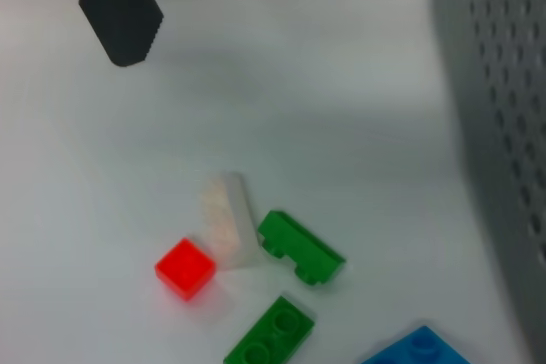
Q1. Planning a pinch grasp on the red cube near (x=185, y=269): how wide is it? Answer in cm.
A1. Around 1.8 cm.

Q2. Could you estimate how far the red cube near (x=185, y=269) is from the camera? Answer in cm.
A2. Around 21.6 cm.

